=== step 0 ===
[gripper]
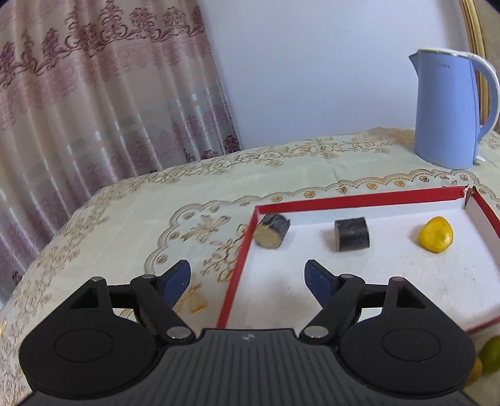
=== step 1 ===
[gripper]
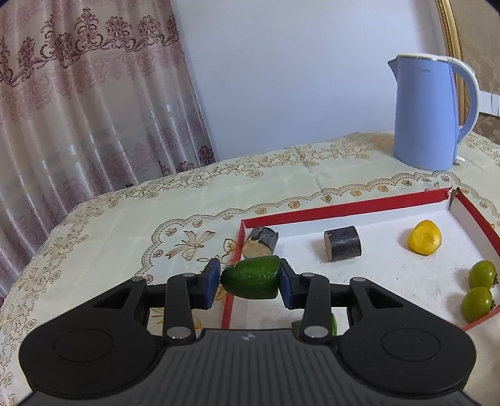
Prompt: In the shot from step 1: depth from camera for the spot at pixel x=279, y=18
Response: Roughly 784 mm.

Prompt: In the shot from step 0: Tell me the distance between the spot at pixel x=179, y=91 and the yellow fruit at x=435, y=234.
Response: Roughly 1144 mm.

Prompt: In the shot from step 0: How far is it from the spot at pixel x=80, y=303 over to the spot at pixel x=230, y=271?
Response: Roughly 203 mm.

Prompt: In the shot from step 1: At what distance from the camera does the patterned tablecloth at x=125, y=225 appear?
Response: Roughly 420 mm.

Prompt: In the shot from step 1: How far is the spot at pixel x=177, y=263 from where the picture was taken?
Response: Roughly 299 mm.

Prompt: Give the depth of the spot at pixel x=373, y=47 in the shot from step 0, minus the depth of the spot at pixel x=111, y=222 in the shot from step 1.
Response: 282 mm.

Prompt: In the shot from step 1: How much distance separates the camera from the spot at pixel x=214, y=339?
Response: Roughly 59 mm.

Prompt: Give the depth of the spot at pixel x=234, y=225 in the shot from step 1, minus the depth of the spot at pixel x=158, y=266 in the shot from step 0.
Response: 49 mm.

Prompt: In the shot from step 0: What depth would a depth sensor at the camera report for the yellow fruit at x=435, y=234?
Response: Roughly 194 mm.

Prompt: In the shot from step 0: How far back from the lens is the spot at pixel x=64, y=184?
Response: Roughly 633 mm.

